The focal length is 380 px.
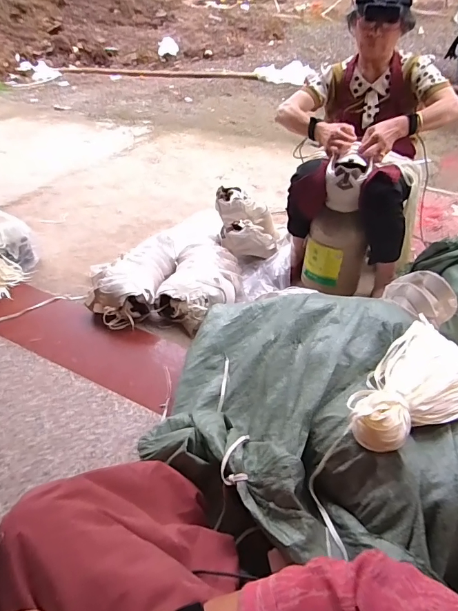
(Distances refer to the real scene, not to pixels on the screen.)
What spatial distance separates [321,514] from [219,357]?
0.468 metres

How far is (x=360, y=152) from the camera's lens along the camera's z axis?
1116mm

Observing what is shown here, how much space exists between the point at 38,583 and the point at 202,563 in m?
0.313

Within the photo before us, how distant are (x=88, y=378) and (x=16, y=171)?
171.3cm

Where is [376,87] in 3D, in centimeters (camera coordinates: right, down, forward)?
(49.4, -72.9, 127.8)

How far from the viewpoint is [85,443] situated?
923 millimetres

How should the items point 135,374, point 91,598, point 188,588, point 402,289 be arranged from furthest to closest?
point 135,374, point 402,289, point 188,588, point 91,598

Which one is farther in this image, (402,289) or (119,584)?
(402,289)

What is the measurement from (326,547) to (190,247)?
3.181ft

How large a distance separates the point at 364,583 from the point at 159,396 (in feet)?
2.560

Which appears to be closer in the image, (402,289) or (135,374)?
(402,289)

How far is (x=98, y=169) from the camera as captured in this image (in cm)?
224.9

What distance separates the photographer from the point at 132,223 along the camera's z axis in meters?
1.781

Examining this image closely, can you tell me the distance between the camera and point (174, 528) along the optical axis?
57.5 cm

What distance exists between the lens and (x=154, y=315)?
1.217m

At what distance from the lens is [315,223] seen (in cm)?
122.2

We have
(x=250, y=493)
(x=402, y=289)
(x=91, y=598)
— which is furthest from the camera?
(x=402, y=289)

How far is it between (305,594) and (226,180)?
6.701ft

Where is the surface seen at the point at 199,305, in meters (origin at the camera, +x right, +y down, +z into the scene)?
(-0.090, -0.001, 1.181)

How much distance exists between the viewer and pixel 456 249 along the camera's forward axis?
3.760 ft

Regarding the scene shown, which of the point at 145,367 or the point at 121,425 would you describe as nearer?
the point at 121,425

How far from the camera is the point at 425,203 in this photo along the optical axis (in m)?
2.060

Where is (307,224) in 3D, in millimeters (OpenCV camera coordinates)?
(260, -267, 1260)
